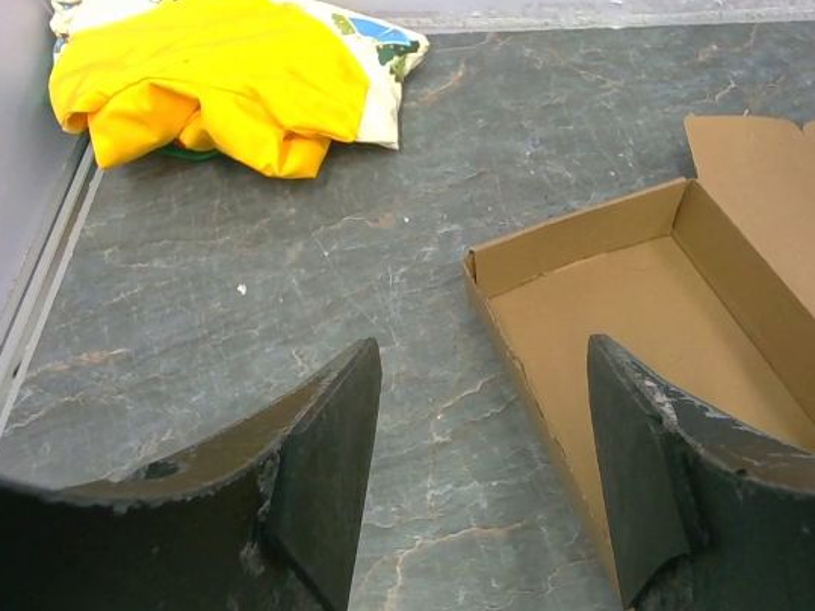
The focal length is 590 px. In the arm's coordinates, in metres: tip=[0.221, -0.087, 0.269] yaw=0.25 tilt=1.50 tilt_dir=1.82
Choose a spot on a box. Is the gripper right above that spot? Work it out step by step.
Box: at (784, 283)
Going straight down, the gripper lands at: (470, 552)
Error right in the picture ≈ 0.211 m
Error up in the picture ≈ 0.157 m
Picture right, in the arm's axes = (cos(yaw), sin(yaw)) = (cos(0.25), sin(0.25)) = (0.969, 0.247)
Picture up, in the arm's axes = (-sin(yaw), cos(yaw)) = (-0.247, 0.969)
Move = error right × picture right + error up × picture up = 0.211 × (0.969, 0.247) + 0.157 × (-0.247, 0.969) = (0.166, 0.204) m
New position = tip + move = (0.221, -0.087) + (0.166, 0.204) = (0.387, 0.117) m
Length of the move = √(0.166² + 0.204²) = 0.263 m
Lined up (within 0.02 m)? 0.263 ≥ 0.02, so no
